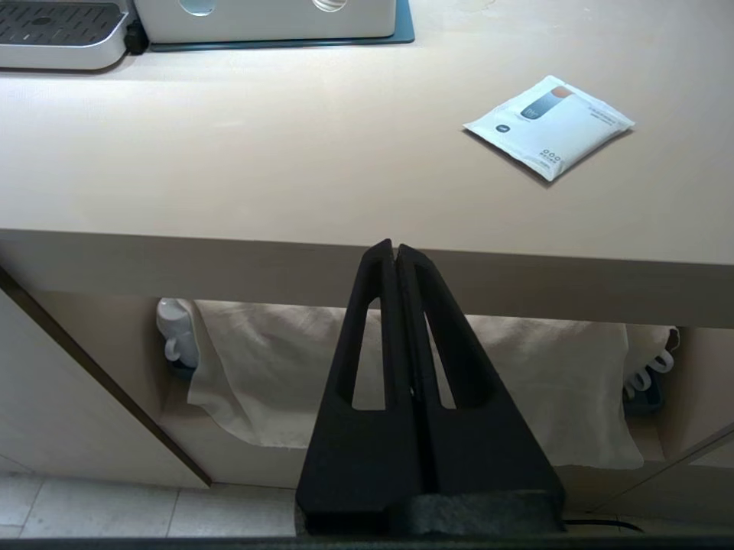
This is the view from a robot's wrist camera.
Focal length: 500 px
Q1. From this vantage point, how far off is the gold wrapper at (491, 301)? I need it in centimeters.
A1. No gold wrapper visible.

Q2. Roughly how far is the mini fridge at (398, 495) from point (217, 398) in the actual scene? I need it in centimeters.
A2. Not visible.

Q3. Find the desk. Give the pixel, then the depth in centimeters.
A3. (291, 176), 42.1 centimetres

